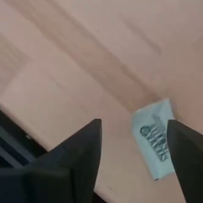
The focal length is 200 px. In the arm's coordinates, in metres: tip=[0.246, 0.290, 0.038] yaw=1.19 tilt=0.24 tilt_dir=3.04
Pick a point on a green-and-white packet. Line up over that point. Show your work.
Green-and-white packet: at (156, 138)
Going straight down, the gripper lands at: (134, 106)
Offset right in the image ≈ 0.019 m
Offset up in the image ≈ -0.026 m
Image right, in the arm's axes = (cos(yaw), sin(yaw)) = (cos(1.19), sin(1.19)) = (0.372, 0.928)
Image up, in the arm's axes = (-sin(yaw), cos(yaw)) = (-0.928, 0.372)
Move = offset right × image right + offset up × image up = 0.019 × (0.372, 0.928) + (-0.026) × (-0.928, 0.372) = (0.031, 0.008) m
Target = tip + move = (0.246, 0.290) + (0.031, 0.008) = (0.277, 0.298) m
Length of the move = √(0.031² + 0.008²) = 0.032 m
Lined up to begin with (within 0.02 m)? 0.032 ≥ 0.02, so no
